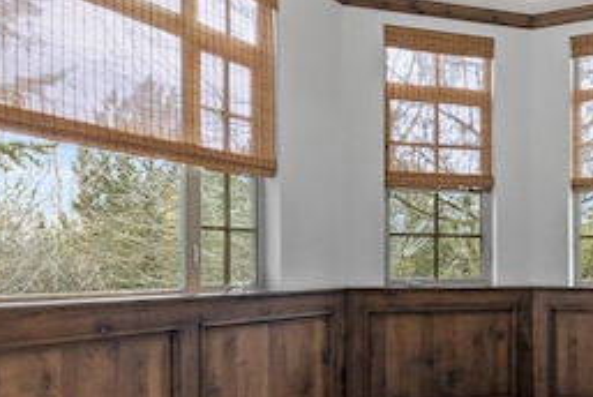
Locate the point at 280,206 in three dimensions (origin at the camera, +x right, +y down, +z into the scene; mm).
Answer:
(-65, 60, 4374)

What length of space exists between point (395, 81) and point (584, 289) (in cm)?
199

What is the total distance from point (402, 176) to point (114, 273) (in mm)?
2135

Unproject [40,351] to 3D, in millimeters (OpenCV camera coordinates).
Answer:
(-989, 632, 3042)

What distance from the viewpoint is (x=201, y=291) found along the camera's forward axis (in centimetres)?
395

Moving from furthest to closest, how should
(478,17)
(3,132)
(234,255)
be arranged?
(478,17), (234,255), (3,132)

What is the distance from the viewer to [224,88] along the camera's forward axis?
13.4 feet

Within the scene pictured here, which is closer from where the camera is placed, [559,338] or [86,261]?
[86,261]

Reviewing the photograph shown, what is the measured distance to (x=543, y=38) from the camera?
16.3ft

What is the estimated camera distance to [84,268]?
3.41m

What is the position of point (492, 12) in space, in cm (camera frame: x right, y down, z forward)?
(144, -135, 501)

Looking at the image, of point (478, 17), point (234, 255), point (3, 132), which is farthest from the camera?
point (478, 17)

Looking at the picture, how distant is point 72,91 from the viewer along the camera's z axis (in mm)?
3286

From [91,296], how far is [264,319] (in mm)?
1051

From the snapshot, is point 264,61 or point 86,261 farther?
point 264,61

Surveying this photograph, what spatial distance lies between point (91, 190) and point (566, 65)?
3.31 metres

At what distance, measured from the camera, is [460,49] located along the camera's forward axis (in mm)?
4976

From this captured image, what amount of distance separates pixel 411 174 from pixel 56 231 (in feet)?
7.95

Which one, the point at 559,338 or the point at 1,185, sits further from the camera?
the point at 559,338

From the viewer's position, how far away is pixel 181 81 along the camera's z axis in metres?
3.81

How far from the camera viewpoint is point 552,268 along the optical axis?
15.6 feet

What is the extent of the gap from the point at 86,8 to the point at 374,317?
252 centimetres

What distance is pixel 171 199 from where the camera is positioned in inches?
152
